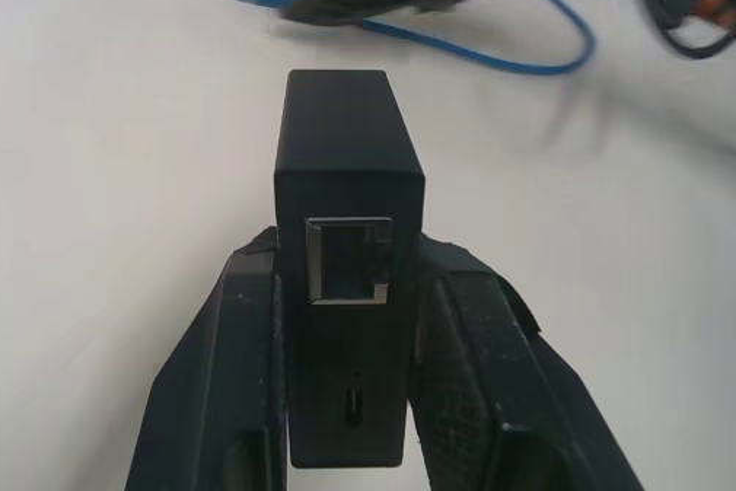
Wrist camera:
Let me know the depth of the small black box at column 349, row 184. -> ~3.0in
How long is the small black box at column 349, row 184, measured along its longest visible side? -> ~2.8in
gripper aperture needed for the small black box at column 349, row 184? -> ~0.7in
